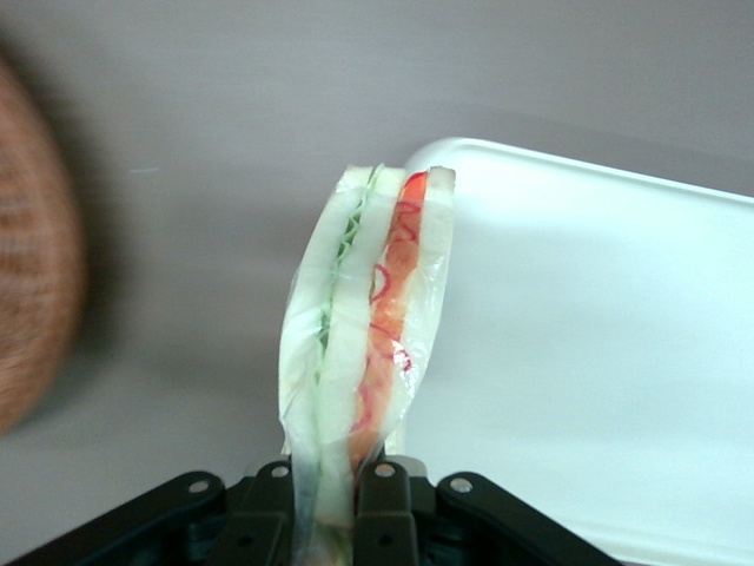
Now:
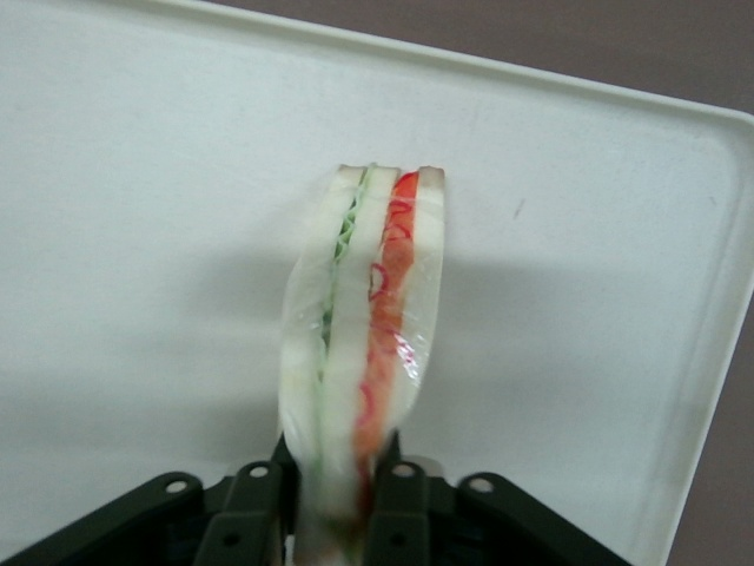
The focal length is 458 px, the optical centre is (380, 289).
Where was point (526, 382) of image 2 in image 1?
out of view
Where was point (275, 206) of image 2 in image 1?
[635, 293]
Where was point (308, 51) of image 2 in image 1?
[682, 194]
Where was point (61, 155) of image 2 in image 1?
[506, 254]
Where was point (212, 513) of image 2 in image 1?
on the gripper
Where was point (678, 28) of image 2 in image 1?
out of view
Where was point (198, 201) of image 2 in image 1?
[585, 287]
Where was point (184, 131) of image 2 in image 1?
[587, 242]
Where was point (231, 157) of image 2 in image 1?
[614, 260]
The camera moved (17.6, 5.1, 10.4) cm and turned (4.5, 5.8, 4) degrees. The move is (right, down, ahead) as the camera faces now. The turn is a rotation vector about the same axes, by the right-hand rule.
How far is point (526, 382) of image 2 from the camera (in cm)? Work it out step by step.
Match in image 1: out of view, so can't triangulate
Depth ≈ 22.2 cm
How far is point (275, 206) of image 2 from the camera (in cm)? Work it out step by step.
Match in image 1: (635, 293)
Lens distortion: small
Without the rotation = (635, 293) rotated by (-4.5, -5.8, -4) degrees = (579, 313)
Parallax in x = 579 − 275 = 304 px
Pixels from centre = 579 − 380 = 199 px
Depth = (focal length × move right − pixels from centre × move ahead) ÷ parallax = (458 × 17.6 − 199 × 10.4) ÷ 304 = (8060.8 − 2069.6) ÷ 304 = 5991.2 ÷ 304 = 19.7 cm
